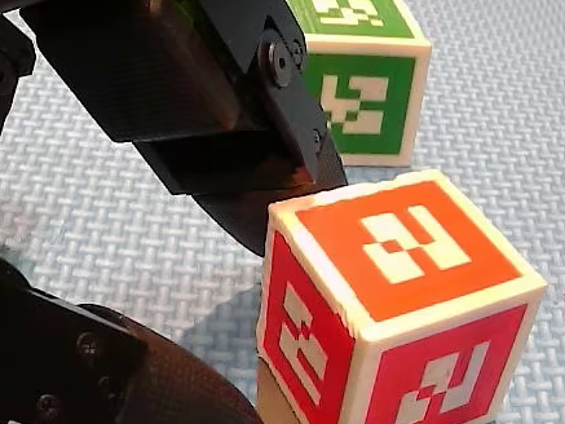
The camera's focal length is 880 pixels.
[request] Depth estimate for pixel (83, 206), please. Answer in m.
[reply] about 0.191 meters
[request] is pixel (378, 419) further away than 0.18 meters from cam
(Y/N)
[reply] N
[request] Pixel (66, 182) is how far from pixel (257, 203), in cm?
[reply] about 6.8 centimeters
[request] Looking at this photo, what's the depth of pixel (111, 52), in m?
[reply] about 0.115 meters
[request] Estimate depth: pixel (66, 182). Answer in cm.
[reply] about 19.8 centimeters
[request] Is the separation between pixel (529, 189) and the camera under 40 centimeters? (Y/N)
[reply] Y
